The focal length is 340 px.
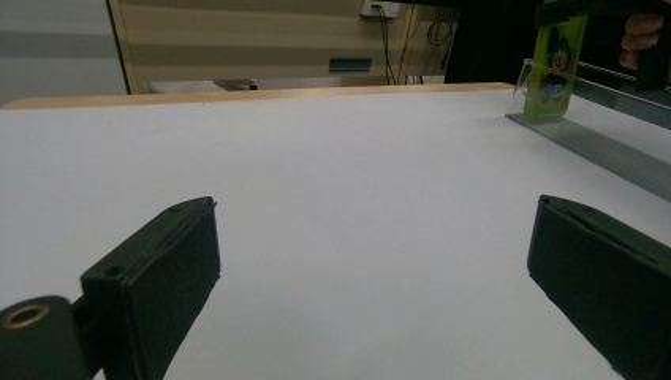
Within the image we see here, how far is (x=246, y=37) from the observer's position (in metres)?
1.34

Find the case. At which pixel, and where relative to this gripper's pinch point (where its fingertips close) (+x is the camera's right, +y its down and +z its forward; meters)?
(554, 72), offset (0.246, -0.146, 0.285)

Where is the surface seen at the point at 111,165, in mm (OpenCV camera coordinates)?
(-175, -19, 265)

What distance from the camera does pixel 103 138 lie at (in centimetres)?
29.9

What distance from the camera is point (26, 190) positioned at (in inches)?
9.00

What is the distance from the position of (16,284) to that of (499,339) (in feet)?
0.79

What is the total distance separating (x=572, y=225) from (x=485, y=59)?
150.1 cm

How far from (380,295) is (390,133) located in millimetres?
222

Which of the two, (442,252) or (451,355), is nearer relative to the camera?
(451,355)

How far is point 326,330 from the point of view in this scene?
0.17 m

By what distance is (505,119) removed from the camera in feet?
1.48

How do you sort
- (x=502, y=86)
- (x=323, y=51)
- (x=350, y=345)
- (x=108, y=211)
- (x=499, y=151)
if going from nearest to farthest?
(x=350, y=345)
(x=108, y=211)
(x=499, y=151)
(x=502, y=86)
(x=323, y=51)

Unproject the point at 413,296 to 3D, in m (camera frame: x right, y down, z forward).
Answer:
(0.043, 0.059, 0.189)

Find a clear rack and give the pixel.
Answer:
(610, 100)

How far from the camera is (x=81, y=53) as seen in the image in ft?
3.73

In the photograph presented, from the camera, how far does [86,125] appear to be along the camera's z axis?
313 millimetres

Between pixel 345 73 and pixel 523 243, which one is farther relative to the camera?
pixel 345 73

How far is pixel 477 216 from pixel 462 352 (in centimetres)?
12.2

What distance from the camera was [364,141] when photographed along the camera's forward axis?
351 millimetres
